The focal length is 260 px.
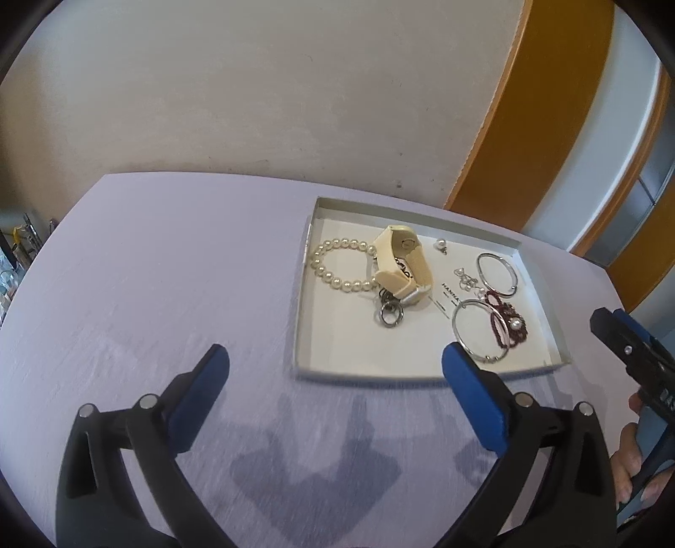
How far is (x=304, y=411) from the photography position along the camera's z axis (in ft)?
0.536

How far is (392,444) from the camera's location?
0.509ft

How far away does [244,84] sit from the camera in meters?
0.242

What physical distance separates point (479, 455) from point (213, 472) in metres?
0.205

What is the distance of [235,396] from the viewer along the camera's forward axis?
0.160 m

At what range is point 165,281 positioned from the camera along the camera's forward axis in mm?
204

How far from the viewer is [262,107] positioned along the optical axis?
270mm

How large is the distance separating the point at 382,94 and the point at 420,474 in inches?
15.14

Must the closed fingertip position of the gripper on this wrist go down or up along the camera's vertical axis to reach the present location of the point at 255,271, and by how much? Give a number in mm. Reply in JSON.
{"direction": "up", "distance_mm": 39}

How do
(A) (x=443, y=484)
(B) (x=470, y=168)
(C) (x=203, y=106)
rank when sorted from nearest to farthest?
(A) (x=443, y=484)
(C) (x=203, y=106)
(B) (x=470, y=168)

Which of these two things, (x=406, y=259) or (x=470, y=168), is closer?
(x=406, y=259)

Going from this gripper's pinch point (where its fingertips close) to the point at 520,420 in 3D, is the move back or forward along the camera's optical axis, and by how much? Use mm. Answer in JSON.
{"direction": "back", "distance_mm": 76}

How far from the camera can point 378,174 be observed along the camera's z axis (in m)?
0.347

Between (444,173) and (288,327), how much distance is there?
1.000 ft

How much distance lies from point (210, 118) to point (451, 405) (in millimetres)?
430

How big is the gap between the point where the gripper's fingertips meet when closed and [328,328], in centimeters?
7.8

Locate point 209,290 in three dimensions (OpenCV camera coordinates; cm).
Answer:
(-11.1, 1.3, 20.9)

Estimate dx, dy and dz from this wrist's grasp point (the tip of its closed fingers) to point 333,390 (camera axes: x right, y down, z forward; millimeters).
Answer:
(-1, 49, 46)

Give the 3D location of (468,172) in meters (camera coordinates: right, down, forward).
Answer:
(0.188, -0.147, 0.312)

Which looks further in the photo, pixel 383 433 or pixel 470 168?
pixel 470 168

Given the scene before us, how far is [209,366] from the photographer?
0.088 meters

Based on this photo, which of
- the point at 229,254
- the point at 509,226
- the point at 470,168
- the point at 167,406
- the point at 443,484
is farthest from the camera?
the point at 509,226

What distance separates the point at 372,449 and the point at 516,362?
176 millimetres

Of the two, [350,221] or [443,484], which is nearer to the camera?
[443,484]

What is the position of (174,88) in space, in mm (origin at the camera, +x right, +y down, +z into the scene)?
(-221, -256, 228)

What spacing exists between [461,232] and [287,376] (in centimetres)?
26.7

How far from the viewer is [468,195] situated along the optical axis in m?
0.341
